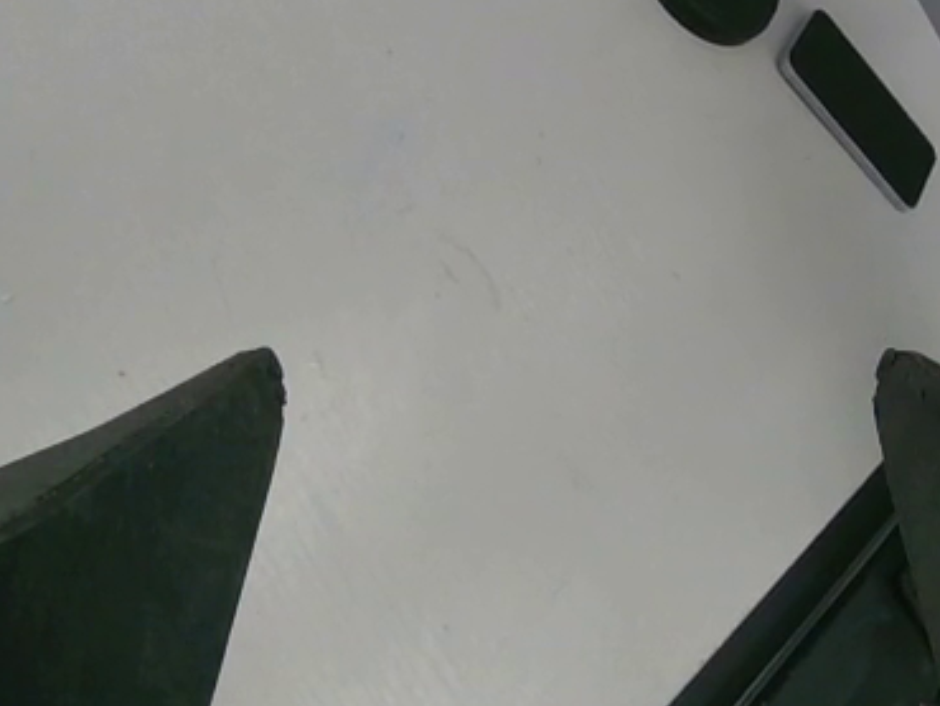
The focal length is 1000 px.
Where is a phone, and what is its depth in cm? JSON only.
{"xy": [821, 64], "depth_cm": 67.8}
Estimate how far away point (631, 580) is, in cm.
48.7
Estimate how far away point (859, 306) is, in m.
0.642
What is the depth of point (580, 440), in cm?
49.3
